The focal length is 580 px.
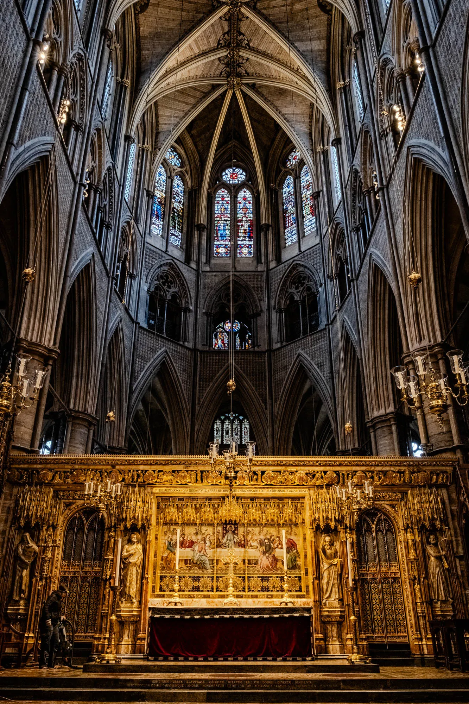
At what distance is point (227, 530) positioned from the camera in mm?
12336

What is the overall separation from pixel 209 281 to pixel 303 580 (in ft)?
62.7

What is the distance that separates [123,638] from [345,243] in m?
16.9

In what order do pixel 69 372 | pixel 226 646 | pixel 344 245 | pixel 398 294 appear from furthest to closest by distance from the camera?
pixel 344 245 → pixel 69 372 → pixel 398 294 → pixel 226 646

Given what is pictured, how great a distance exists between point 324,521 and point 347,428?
292 inches

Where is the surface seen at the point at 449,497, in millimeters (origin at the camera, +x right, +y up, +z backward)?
(4497, -3043, -12156)

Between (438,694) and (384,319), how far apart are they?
13.0 m

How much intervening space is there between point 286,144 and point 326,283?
9842 millimetres

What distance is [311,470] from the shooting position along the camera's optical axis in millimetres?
12367

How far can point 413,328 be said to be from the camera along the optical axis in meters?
14.9

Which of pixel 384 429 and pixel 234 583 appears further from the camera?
pixel 384 429

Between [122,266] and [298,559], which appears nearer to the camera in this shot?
[298,559]

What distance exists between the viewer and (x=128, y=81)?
23703 millimetres

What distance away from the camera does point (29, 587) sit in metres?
11.4

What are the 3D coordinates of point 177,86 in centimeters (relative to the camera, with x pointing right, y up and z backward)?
(-260, 1208, -2648)

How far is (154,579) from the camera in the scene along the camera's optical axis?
11.7 metres

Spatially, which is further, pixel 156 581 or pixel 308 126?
pixel 308 126

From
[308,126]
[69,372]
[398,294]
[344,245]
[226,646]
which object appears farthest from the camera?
[308,126]

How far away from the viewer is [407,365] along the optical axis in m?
14.7

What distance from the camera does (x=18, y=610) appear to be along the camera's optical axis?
36.5 feet

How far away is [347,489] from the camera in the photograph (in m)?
11.7

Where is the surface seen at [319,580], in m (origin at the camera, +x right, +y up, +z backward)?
(1.71, -4.57, -11.62)

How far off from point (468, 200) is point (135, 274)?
1652 centimetres
